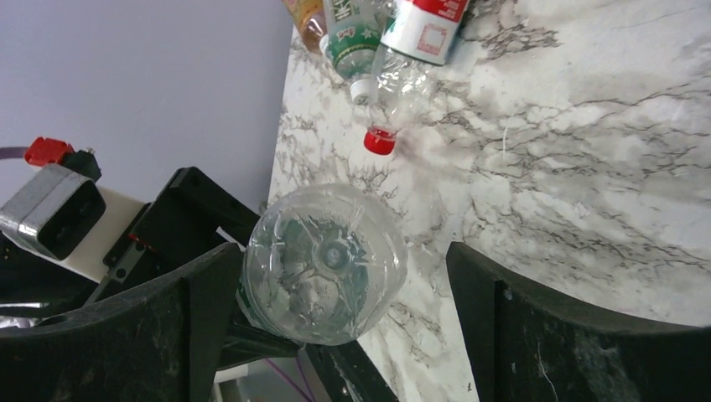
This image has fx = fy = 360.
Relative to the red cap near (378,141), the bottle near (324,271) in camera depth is closer.
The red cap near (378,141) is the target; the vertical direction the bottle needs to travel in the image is up.
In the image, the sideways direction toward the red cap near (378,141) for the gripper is right.
